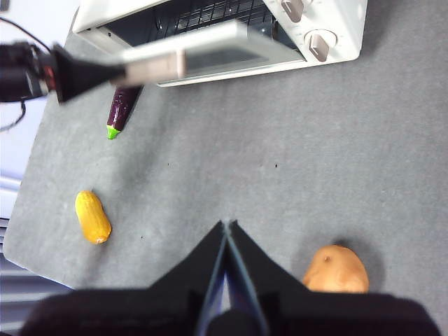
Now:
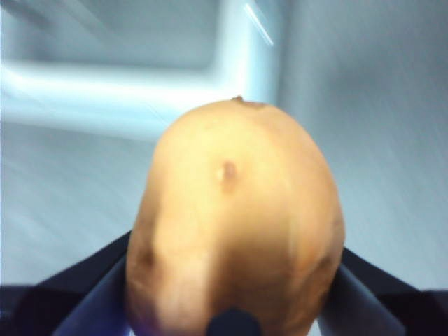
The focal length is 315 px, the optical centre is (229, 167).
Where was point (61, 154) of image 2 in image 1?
[174, 191]
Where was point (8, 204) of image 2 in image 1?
[141, 223]
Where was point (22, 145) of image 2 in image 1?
[154, 186]
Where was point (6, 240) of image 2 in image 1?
[136, 246]
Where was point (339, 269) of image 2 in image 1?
on the gripper
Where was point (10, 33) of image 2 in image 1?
[155, 122]
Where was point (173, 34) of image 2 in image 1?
[243, 116]
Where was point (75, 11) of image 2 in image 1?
[191, 108]
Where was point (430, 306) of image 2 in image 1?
on the gripper
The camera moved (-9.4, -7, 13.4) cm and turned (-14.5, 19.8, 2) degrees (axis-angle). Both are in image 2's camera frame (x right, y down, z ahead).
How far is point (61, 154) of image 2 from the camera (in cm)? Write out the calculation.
Match in image 1: (174, 191)
Lens distortion: small
With the camera's turn undone = (174, 191) rotated by (14.5, -19.8, -2) degrees = (47, 112)
Shift in y = 112 - 154 = -42 px
Pixels from centre = 112 - 167 = -55 px
Depth = (focal length * move down - pixels from centre * move ahead) / shift = (315 * (-7) - (-55) * 13.4) / (-42) = (-2205 - (-737)) / (-42) = -1468 / (-42) = 35.0 cm
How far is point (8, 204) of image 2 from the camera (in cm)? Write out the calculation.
Match in image 1: (141, 223)
Lens distortion: small
With the camera's turn undone = (141, 223) rotated by (14.5, -19.8, -2) degrees = (8, 150)
Shift in y = 150 - 204 = -54 px
Pixels from centre = 150 - 167 = -17 px
Depth = (focal length * move down - pixels from centre * move ahead) / shift = (315 * (-7) - (-17) * 13.4) / (-54) = (-2205 - (-227.8)) / (-54) = -1977.2 / (-54) = 36.6 cm
